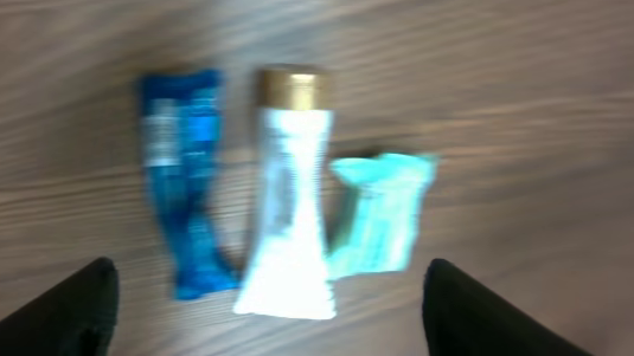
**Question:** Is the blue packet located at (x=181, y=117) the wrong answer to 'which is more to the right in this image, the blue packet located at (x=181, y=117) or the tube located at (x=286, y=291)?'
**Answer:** yes

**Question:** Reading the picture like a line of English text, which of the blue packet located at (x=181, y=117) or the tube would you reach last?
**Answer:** the tube

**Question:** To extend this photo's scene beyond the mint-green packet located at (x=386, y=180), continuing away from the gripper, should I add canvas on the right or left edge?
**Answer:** right

